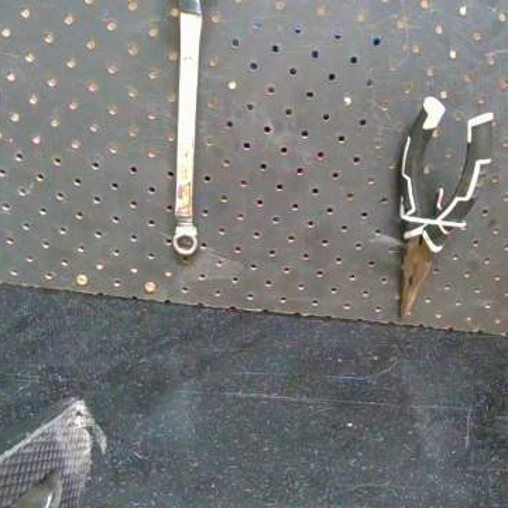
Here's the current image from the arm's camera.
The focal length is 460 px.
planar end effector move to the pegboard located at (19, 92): Left 20 cm, up 4 cm
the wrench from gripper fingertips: 27 cm
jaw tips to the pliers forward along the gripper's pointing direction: 25 cm
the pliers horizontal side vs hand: Right
